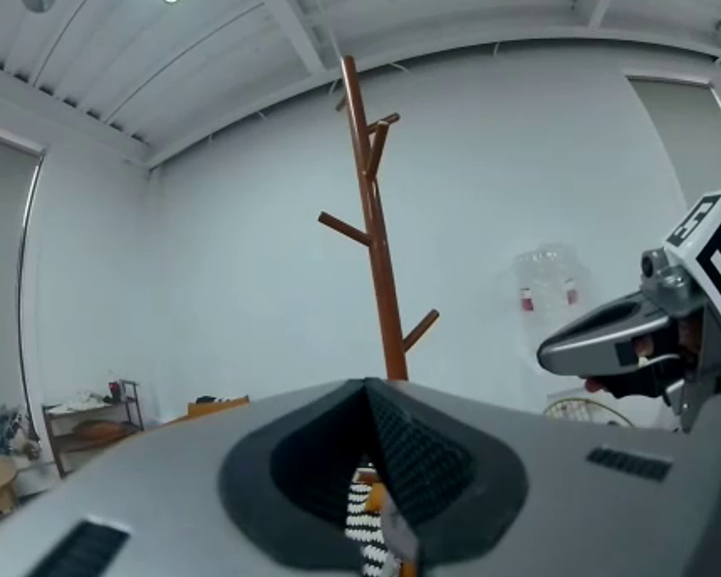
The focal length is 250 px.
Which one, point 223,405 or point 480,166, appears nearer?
point 480,166

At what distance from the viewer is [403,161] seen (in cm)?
130.9

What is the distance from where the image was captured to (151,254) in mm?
1913

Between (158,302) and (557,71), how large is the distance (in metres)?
3.478

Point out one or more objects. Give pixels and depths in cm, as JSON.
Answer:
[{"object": "rack", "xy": [381, 260], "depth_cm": 38.3}]

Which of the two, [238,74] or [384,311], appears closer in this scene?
[384,311]

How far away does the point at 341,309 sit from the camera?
54.36 inches

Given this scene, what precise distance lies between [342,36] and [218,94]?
1.031 meters

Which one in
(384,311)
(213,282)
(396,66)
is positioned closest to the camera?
(384,311)

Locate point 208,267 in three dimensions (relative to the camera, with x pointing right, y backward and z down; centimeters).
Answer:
(-110.4, -167.9, -13.4)

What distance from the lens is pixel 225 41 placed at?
3.369ft

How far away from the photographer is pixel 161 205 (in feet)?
6.288

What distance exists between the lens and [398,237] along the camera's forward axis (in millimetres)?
1304

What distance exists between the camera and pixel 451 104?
123.5 centimetres

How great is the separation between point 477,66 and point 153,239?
294.9 cm

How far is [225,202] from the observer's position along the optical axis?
1669mm

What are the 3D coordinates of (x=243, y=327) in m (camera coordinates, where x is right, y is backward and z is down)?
(-0.751, -1.560, 0.265)

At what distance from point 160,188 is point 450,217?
8.448ft
